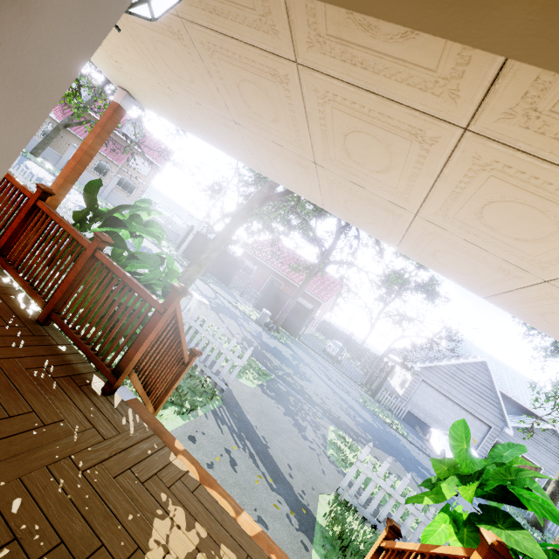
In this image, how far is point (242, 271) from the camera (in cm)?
2697

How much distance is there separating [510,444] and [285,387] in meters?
7.01

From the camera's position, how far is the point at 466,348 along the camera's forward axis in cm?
2950

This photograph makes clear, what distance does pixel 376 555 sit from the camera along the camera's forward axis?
2.77m

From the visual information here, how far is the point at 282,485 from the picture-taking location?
14.3 ft

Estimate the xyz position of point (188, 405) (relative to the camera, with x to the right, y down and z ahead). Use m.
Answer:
(-1.53, 2.11, 4.68)

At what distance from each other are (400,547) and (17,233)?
5.01 meters

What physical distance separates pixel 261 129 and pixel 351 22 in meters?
1.54

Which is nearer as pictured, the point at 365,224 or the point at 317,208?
the point at 365,224

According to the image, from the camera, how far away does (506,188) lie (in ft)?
4.89

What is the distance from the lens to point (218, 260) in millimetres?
23688

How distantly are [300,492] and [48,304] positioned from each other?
4.50 meters

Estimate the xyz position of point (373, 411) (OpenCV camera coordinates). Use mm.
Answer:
(5231, 7372, 15570)

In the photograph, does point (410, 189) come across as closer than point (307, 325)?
Yes

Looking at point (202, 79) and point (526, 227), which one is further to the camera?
point (202, 79)

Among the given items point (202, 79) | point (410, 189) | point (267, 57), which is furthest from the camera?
point (202, 79)

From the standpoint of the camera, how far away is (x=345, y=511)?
15.5 feet

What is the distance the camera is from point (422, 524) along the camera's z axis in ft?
15.1

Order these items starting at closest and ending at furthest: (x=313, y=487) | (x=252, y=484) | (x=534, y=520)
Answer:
1. (x=252, y=484)
2. (x=313, y=487)
3. (x=534, y=520)

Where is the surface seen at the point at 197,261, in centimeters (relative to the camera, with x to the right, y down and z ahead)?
(-290, -64, 993)

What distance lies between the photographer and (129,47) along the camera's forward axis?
9.37 ft

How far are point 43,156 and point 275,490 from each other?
29916 millimetres

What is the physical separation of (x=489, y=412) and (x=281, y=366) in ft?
54.9
